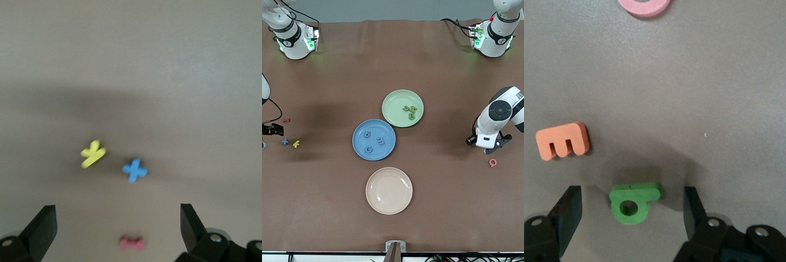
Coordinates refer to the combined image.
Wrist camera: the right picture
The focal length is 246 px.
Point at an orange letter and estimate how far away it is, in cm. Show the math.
Location: (564, 141)
Endpoints: (537, 146), (588, 136)
Size in the image = sqrt((588 - 537)**2 + (146 - 136)**2) = 52 px
Physical size ~ 3.4 cm
Depth = focal length * physical size / size in the image = 246 * 3.4 / 52 = 16.1 cm
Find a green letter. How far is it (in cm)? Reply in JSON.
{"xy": [633, 201], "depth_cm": 15.3}
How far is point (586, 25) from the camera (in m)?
0.150
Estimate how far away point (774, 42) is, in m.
0.137
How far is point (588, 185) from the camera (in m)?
0.164
